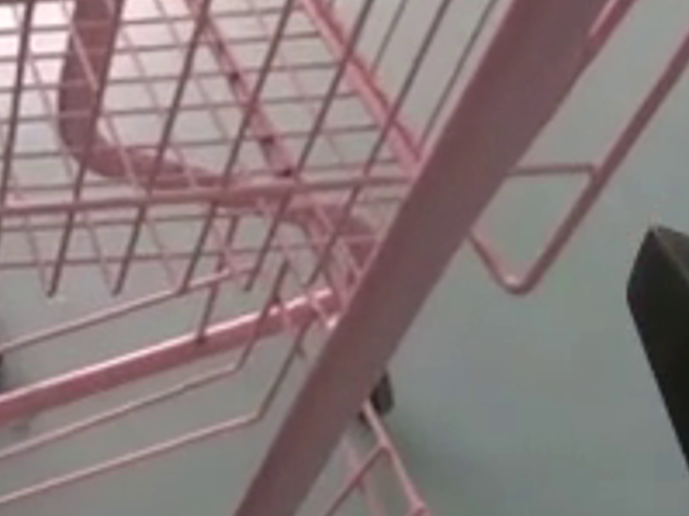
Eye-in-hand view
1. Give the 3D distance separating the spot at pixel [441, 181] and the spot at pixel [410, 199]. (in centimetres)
1.5
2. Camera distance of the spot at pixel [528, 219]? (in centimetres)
139.9
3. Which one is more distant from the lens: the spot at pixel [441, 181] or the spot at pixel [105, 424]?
spot at pixel [105, 424]
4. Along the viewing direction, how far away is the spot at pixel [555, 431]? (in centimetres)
121.3
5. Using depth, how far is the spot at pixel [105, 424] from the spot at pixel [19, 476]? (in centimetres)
9.6
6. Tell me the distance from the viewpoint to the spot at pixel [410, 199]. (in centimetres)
41.3
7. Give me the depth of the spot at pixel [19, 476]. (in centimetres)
102.1
